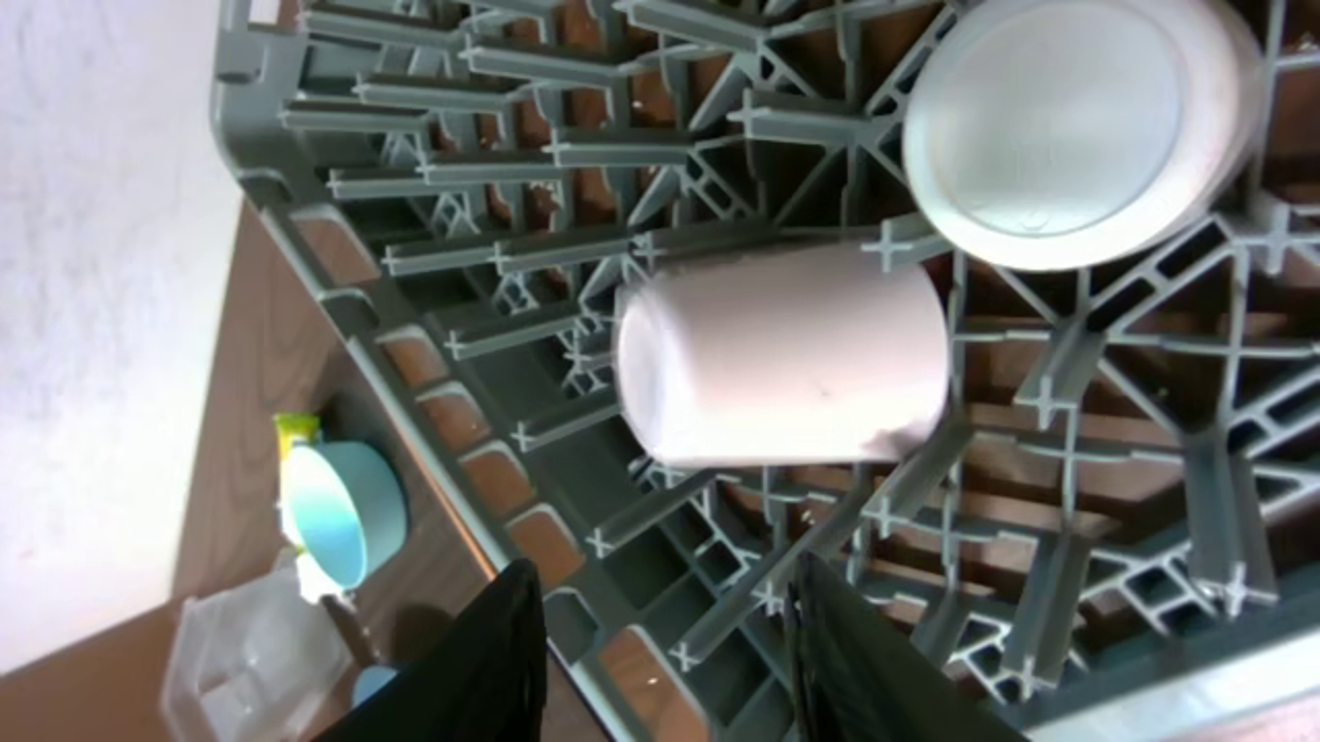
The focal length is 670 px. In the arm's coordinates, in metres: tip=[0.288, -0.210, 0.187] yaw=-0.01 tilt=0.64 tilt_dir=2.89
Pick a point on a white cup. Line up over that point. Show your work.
White cup: at (780, 349)
Going straight down, the gripper lands at: (921, 381)
Gap right in the image ~ -0.031 m
Gap up in the image ~ 0.013 m
Image right, in the arm's axes = (cos(yaw), sin(yaw)) = (cos(-0.01), sin(-0.01)) = (1.000, -0.010)
Image up, in the arm's axes = (-sin(yaw), cos(yaw)) = (0.010, 1.000)
Move = gap right * image right + gap up * image up = -0.031 * (1.000, -0.010) + 0.013 * (0.010, 1.000) = (-0.031, 0.013) m
Goal = tip + move = (0.288, -0.210) + (-0.031, 0.013) = (0.257, -0.197) m
Distance to move = sqrt((-0.031)**2 + 0.013**2) = 0.034 m
Already lined up (within 0.02 m)? 0.034 >= 0.02, so no
